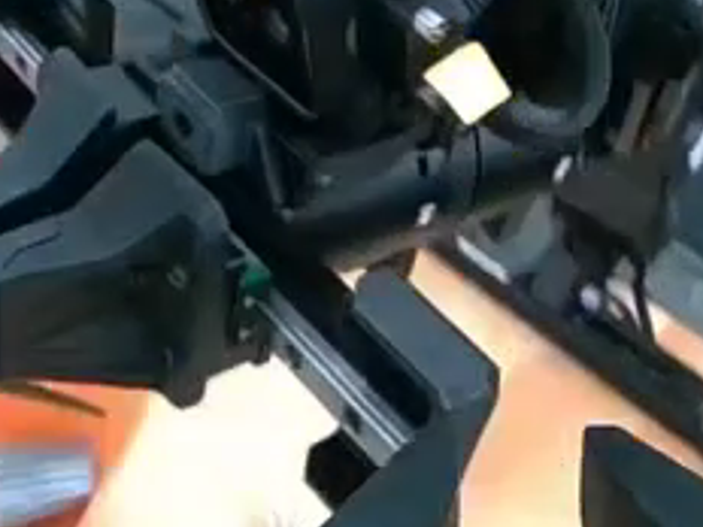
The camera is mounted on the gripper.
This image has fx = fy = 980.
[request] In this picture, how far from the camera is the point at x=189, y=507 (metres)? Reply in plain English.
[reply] Along the camera's viewing axis, the point at x=189, y=507 is 0.469 metres out.
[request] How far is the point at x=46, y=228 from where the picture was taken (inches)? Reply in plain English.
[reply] The estimated depth of the point at x=46, y=228 from the camera is 8.1 inches.
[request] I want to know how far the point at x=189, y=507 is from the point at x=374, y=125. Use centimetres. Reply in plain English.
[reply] The vector from the point at x=189, y=507 to the point at x=374, y=125 has a length of 30.0 centimetres.
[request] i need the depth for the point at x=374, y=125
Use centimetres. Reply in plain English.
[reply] Looking through the camera, the point at x=374, y=125 is about 22.0 centimetres away.
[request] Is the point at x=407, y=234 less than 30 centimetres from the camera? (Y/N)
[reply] Y
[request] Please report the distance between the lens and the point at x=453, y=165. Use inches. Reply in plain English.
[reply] The range from the camera to the point at x=453, y=165 is 9.9 inches.
